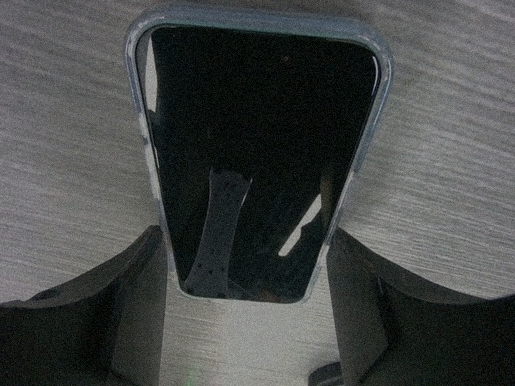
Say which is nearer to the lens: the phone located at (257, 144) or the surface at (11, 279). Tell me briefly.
the phone located at (257, 144)
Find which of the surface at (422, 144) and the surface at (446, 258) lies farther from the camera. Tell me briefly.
I think the surface at (446, 258).
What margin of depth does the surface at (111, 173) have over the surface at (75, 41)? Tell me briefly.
Roughly 3.5 cm.
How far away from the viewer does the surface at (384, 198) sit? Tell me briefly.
Close to 13.6 cm.
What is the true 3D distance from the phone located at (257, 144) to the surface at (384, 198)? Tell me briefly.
Just about 6.6 cm.
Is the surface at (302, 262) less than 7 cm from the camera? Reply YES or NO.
NO
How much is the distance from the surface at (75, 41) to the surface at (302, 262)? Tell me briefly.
They're about 11.8 cm apart.
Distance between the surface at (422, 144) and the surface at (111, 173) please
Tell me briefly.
Estimated: 12.5 cm.
